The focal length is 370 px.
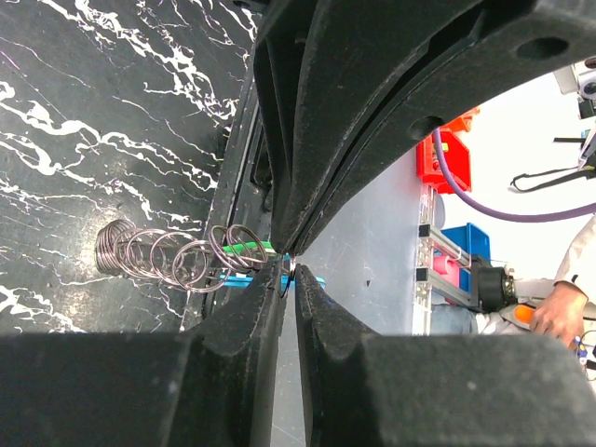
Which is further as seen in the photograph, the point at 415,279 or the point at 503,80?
the point at 415,279

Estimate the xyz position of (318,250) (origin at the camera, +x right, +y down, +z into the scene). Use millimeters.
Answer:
(45, 40, 600)

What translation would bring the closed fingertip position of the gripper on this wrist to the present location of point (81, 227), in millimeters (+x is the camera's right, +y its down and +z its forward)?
(-203, -17, 204)

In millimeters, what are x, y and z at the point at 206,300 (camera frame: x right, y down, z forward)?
(-105, 91, 451)

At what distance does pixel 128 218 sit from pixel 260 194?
0.635 feet

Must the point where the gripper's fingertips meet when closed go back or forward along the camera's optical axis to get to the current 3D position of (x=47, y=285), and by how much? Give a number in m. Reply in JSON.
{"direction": "forward", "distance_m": 0.178}

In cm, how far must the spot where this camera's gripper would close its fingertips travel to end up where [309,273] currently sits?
2.2

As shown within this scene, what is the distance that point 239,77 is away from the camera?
52.5 cm

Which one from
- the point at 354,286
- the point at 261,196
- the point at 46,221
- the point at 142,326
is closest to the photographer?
the point at 46,221

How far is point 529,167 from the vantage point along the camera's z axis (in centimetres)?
222.0

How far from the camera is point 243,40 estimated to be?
1.766 ft

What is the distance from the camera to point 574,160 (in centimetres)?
207.8

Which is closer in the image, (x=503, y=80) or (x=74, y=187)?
(x=503, y=80)

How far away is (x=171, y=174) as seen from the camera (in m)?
0.429

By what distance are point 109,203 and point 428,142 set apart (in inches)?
29.28

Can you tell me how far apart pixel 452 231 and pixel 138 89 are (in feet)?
6.369

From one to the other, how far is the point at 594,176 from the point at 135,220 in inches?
97.13

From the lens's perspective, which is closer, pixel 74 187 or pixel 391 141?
pixel 391 141

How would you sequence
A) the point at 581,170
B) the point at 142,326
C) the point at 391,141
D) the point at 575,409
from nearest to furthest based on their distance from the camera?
the point at 575,409
the point at 391,141
the point at 142,326
the point at 581,170

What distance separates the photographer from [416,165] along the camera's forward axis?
897mm

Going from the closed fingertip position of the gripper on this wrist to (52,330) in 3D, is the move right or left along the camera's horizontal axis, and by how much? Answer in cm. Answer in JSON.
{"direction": "left", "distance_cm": 21.4}

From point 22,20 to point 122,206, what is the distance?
0.632ft

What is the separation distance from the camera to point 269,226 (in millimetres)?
532

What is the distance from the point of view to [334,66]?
0.247 ft

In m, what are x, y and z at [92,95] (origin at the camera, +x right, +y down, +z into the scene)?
(-0.207, -0.136, 0.376)

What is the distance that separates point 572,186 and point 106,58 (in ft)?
7.986

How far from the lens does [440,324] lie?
921 mm
